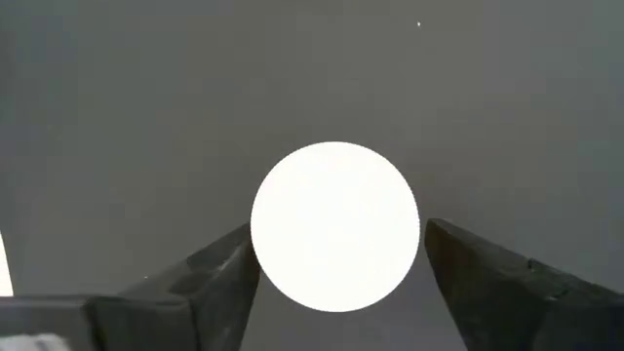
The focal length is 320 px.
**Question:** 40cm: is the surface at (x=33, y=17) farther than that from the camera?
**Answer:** No.

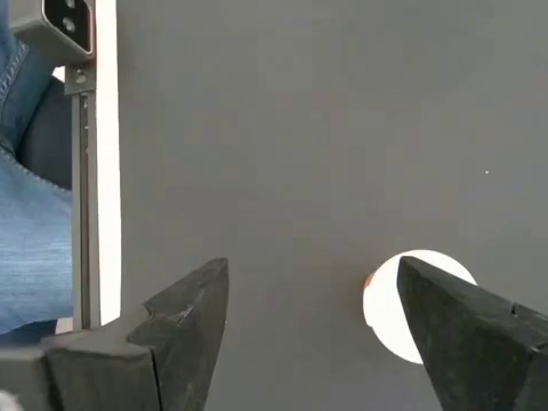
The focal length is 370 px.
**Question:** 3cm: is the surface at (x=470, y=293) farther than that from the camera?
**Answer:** Yes.

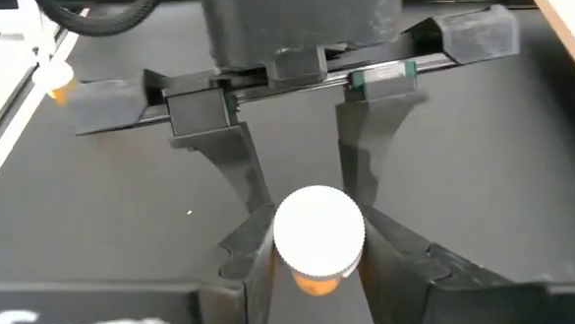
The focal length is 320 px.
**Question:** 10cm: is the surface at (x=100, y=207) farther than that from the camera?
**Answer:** Yes.

